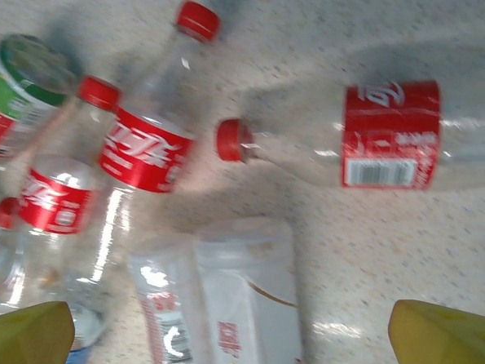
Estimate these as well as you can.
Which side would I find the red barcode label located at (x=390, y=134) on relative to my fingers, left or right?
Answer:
right
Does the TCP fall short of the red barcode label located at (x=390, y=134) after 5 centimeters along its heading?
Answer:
yep
